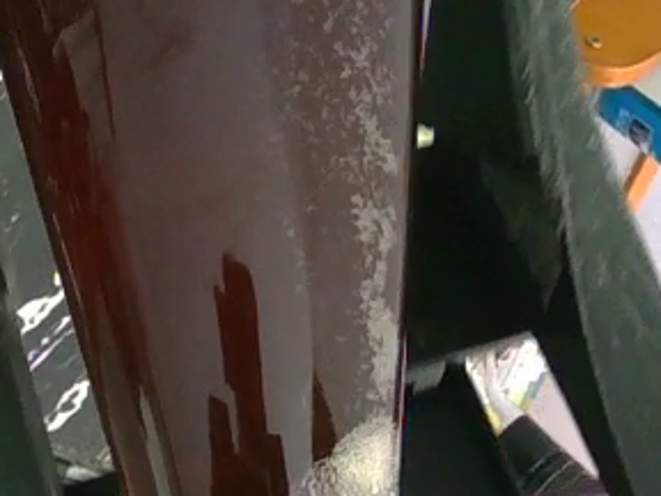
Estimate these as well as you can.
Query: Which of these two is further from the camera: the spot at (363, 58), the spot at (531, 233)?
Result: The spot at (531, 233)
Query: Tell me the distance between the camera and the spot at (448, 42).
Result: 18.0 centimetres
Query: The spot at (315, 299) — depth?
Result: 10.3 centimetres
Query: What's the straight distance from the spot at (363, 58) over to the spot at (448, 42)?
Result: 8.4 centimetres
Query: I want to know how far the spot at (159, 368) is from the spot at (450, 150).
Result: 10.7 centimetres
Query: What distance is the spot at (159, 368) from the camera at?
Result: 10.3 centimetres
